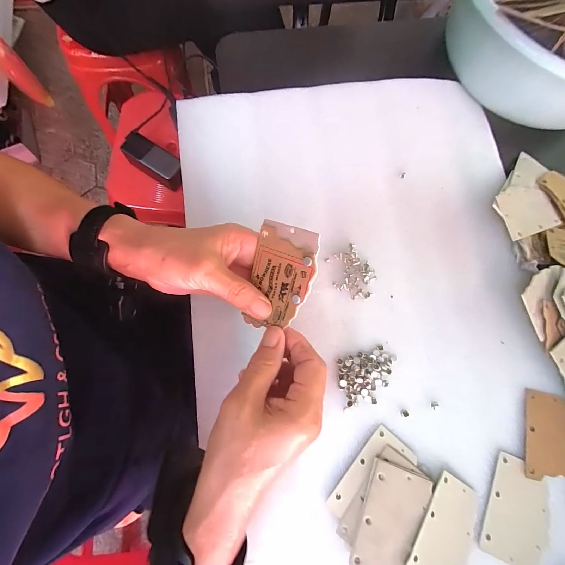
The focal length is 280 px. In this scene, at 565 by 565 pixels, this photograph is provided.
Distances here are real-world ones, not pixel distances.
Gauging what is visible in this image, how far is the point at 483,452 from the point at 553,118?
0.378m

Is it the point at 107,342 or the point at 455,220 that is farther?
the point at 455,220

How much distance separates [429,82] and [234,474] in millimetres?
457

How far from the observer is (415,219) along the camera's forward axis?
0.314 m

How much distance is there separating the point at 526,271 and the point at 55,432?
45.6 cm

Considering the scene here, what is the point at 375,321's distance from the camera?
28.9cm

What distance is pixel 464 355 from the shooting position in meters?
0.289

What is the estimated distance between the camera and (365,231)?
0.308m

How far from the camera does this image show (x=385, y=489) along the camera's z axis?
9.64 inches

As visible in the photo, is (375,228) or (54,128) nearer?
(375,228)

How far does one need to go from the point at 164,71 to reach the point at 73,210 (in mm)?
745

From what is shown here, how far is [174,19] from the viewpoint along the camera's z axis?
2.122ft

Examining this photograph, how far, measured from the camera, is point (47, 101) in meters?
1.156

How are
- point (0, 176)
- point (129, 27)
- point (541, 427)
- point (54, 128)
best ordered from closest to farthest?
point (0, 176), point (541, 427), point (129, 27), point (54, 128)

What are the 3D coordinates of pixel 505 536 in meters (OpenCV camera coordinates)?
(0.196, 0.225, 0.250)

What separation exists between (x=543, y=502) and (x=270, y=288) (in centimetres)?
31.9

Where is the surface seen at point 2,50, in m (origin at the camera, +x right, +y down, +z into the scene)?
(-1.043, -0.859, 1.008)

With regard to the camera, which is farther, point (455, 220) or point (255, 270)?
point (455, 220)

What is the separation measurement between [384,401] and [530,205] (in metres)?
0.270

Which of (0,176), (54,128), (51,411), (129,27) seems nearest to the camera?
(51,411)

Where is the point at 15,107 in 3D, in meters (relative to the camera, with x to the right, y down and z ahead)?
(-1.123, -0.732, 1.138)

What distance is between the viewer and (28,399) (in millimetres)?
175

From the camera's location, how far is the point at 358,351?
27.9 centimetres
